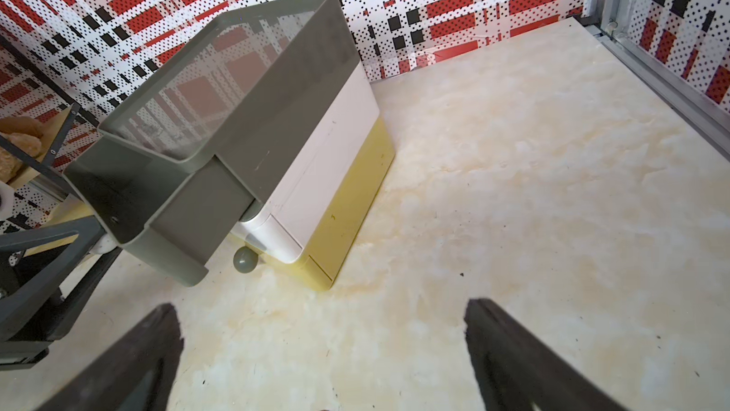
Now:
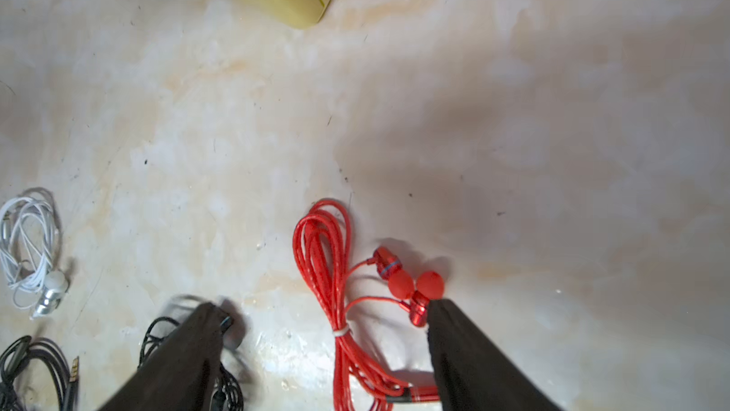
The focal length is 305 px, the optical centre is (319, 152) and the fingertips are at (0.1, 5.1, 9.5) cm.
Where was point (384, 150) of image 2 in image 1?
[358, 374]
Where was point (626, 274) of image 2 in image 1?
out of view
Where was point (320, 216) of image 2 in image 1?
out of view
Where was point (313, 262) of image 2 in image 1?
out of view
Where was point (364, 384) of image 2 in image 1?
out of view
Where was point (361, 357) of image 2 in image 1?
out of view
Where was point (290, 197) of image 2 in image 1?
[301, 410]
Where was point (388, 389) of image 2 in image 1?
out of view
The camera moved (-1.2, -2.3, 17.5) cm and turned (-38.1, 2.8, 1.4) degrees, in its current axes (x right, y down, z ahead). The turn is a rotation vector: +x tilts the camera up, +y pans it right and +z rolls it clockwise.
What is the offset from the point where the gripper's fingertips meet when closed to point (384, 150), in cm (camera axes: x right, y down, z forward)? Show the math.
In image 1: (358, 374)
Lens distortion: small
With the camera's turn undone = (358, 374) rotated by (38.1, -2.8, -1.4) degrees = (339, 140)
Parallax in x = 339 − 384 = -45 px
Pixels from centre = 339 − 319 = 20 px
Depth = (focal length × move right − pixels from centre × move ahead) / parallax = (305 × (-1.2) − 20 × 17.5) / (-45) = (-366 − 350) / (-45) = -716 / (-45) = 15.9 cm
Right of the camera = (x − centre x) × depth / focal length = (384 − 319) × 15.9 / 305 = 3.4 cm
Down from the camera = (y − centre y) × depth / focal length = (150 − 152) × 15.9 / 305 = -0.1 cm
From the fingertips = (right, down, depth) − fingertips = (3.4, -0.1, 15.9) − (0.1, 5.1, 9.5) = (3.3, -5.2, 6.4) cm
Between the fingers? no
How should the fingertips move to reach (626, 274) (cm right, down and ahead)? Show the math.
In image 1: out of view, so can't triangulate
Depth by eye ≈ 12.2 cm
Right of the camera ≈ 12.3 cm
Down from the camera ≈ 4.6 cm
From the fingertips = (right, down, depth) − fingertips = (12.3, 4.6, 12.2) − (0.1, 5.1, 9.5) = (12.2, -0.5, 2.7) cm
Between the fingers? no
